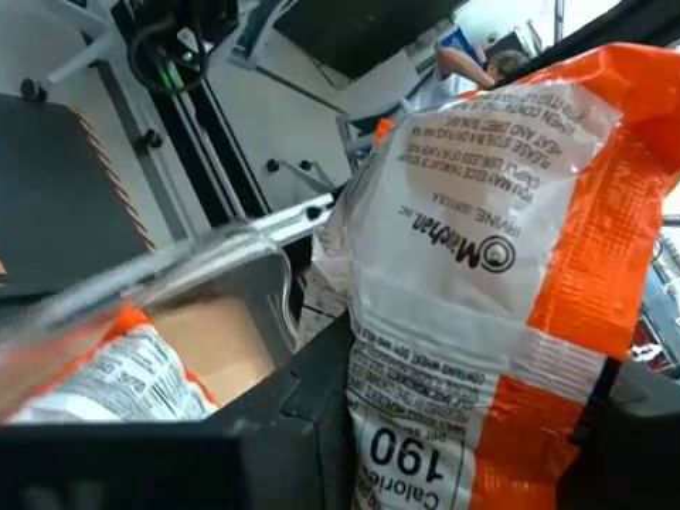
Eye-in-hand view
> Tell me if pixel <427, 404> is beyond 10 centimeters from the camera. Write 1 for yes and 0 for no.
0
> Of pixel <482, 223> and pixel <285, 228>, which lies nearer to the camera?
pixel <482, 223>
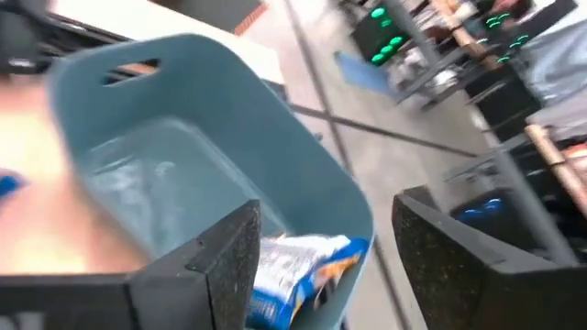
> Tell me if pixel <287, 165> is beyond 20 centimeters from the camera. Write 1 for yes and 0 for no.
1
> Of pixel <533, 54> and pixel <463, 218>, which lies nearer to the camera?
pixel <463, 218>
